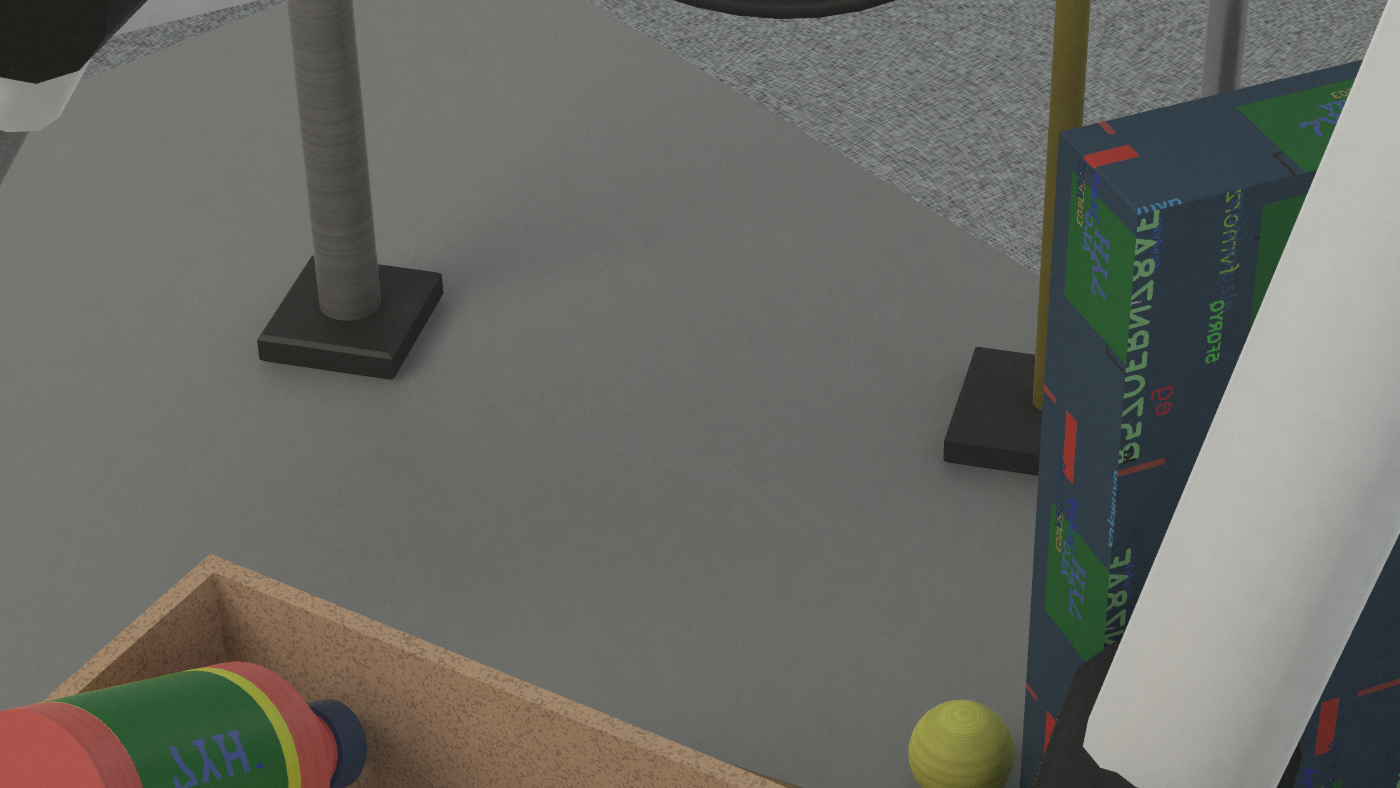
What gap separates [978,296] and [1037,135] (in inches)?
73.44

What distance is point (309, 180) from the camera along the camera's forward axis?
1381 millimetres

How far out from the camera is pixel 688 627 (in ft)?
4.157

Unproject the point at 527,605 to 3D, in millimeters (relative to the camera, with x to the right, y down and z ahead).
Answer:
(-71, 87, 1280)

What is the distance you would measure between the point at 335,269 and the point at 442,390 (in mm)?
73

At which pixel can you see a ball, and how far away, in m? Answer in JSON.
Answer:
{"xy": [961, 747], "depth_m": 1.156}

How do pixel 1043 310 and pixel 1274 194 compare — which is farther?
pixel 1043 310

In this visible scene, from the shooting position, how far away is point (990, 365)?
4.538 ft

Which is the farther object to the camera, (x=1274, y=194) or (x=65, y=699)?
(x=1274, y=194)

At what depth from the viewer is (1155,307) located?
0.989 m

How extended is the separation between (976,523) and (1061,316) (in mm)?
293

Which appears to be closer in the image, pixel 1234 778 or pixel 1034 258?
pixel 1234 778

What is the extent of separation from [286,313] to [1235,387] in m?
0.627

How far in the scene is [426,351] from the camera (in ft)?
4.675

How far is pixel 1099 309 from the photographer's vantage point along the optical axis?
1.007m

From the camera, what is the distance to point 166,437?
1.376 m

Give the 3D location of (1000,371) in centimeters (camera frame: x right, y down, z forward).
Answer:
(13.3, -1.0, 137.9)

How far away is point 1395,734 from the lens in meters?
1.158
